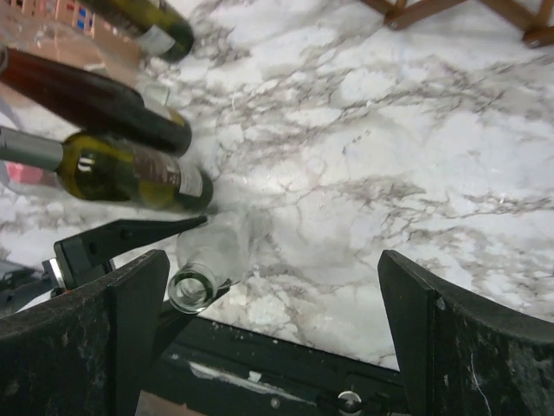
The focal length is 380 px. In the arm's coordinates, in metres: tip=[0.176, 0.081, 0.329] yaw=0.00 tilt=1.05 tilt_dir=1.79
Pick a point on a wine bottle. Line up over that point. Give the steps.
Wine bottle: pixel (85, 97)
Spot straight below the gripper: (382, 260)
Error right in the image ~ -0.279 m
Error up in the image ~ 0.174 m
Image right, in the arm's axes = (cos(yaw), sin(yaw)) = (cos(0.00), sin(0.00)) = (1.000, 0.000)
Image up, in the arm's axes = (-sin(yaw), cos(yaw)) = (0.000, 1.000)
Move = error right * image right + error up * image up = -0.279 * (1.000, 0.000) + 0.174 * (0.000, 1.000) = (-0.279, 0.174) m
New position = tip + move = (0.176, 0.081) + (-0.279, 0.174) = (-0.103, 0.255) m
Length of the move = sqrt((-0.279)**2 + 0.174**2) = 0.329 m
Lined up already (within 0.02 m)? 0.329 >= 0.02, so no
